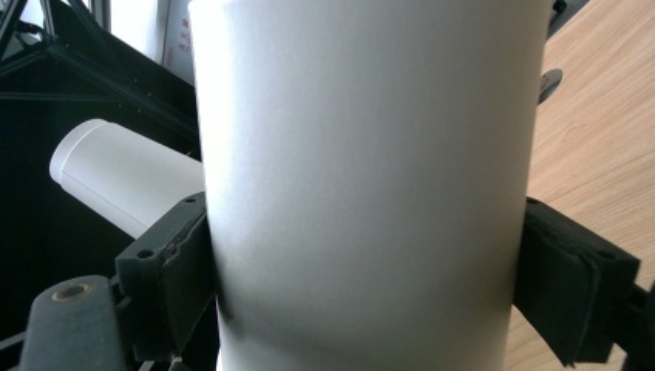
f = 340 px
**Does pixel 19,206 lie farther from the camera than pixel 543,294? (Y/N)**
Y

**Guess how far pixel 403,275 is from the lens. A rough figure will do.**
6 cm

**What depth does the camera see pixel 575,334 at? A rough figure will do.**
7 cm

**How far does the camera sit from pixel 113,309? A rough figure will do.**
6 cm

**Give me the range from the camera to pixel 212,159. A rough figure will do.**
7 cm

